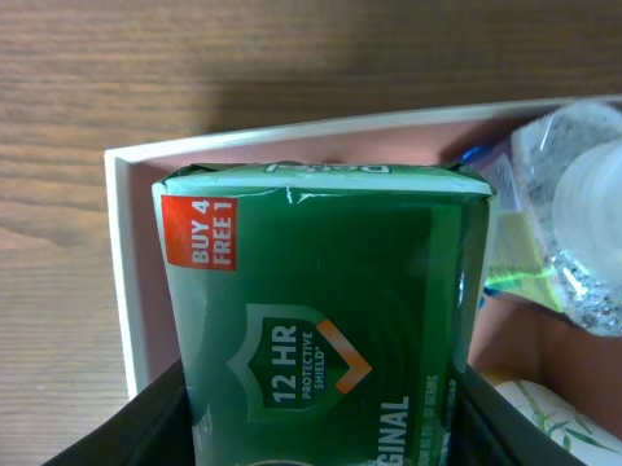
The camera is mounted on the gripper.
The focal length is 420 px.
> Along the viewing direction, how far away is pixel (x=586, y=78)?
22.8 centimeters
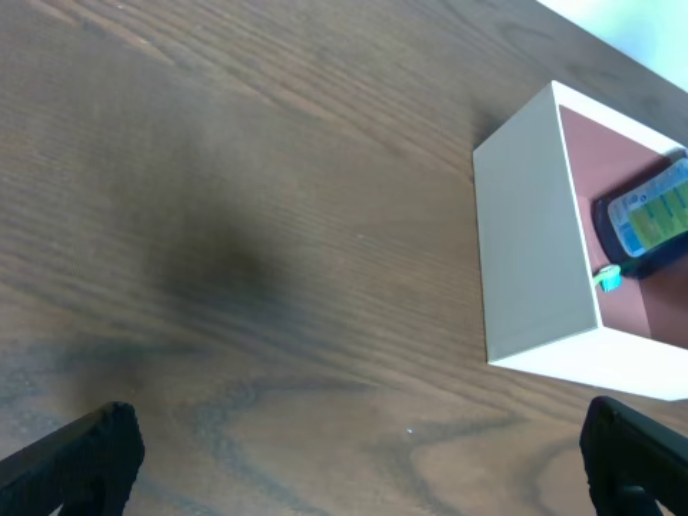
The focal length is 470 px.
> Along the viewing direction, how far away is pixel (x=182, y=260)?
26.1 centimeters
